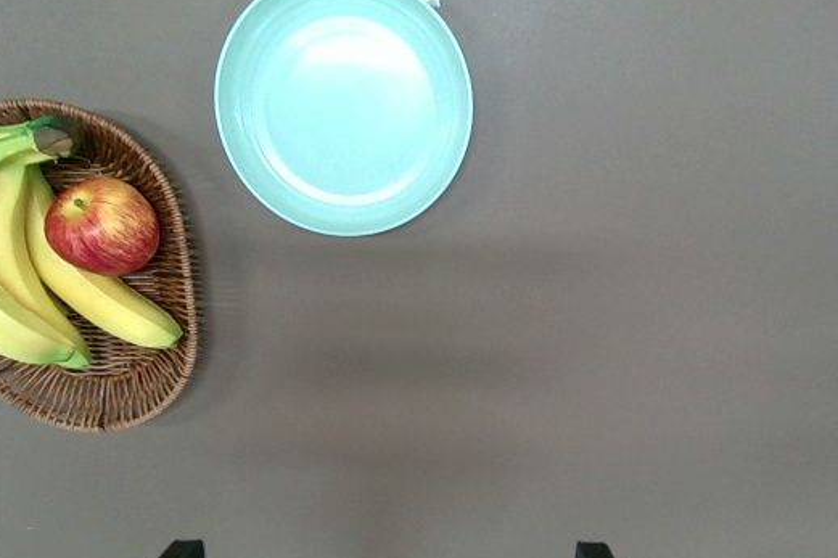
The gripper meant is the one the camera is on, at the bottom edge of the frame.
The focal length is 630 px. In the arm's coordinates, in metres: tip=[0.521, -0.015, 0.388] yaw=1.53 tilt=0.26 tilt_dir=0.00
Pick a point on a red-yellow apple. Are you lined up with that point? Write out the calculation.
Red-yellow apple: pixel (98, 224)
Where the gripper would land: (412, 233)
Gap right in the image ~ -0.227 m
Gap up in the image ~ 0.029 m
Image right, in the arm's axes = (cos(yaw), sin(yaw)) = (cos(1.53), sin(1.53)) = (0.041, 0.999)
Image up, in the arm's axes = (-sin(yaw), cos(yaw)) = (-0.999, 0.041)
Move = gap right * image right + gap up * image up = -0.227 * (0.041, 0.999) + 0.029 * (-0.999, 0.041) = (-0.038, -0.226) m
Target = tip + move = (0.521, -0.015) + (-0.038, -0.226) = (0.483, -0.241) m
Length of the move = sqrt((-0.038)**2 + (-0.226)**2) = 0.229 m
Lined up (within 0.02 m)? 0.229 >= 0.02, so no
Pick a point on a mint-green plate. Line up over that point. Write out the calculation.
Mint-green plate: pixel (346, 90)
Where the gripper would land: (412, 233)
Gap right in the image ~ -0.049 m
Gap up in the image ~ 0.116 m
Image right, in the arm's axes = (cos(yaw), sin(yaw)) = (cos(1.53), sin(1.53)) = (0.041, 0.999)
Image up, in the arm's axes = (-sin(yaw), cos(yaw)) = (-0.999, 0.041)
Move = gap right * image right + gap up * image up = -0.049 * (0.041, 0.999) + 0.116 * (-0.999, 0.041) = (-0.118, -0.044) m
Target = tip + move = (0.521, -0.015) + (-0.118, -0.044) = (0.403, -0.059) m
Length of the move = sqrt((-0.118)**2 + (-0.044)**2) = 0.126 m
Lined up before the move (within 0.02 m)? 0.126 >= 0.02, so no
